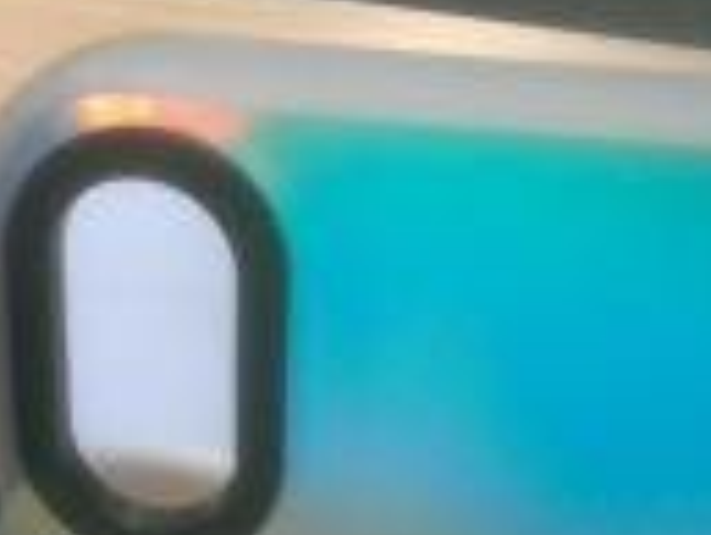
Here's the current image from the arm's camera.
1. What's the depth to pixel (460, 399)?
78 millimetres
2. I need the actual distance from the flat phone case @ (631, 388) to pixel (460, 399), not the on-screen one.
11 millimetres
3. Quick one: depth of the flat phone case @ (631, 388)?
76 millimetres
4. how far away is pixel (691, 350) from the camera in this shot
75 millimetres
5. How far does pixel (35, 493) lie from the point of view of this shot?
84 millimetres
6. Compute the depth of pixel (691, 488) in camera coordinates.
80 millimetres
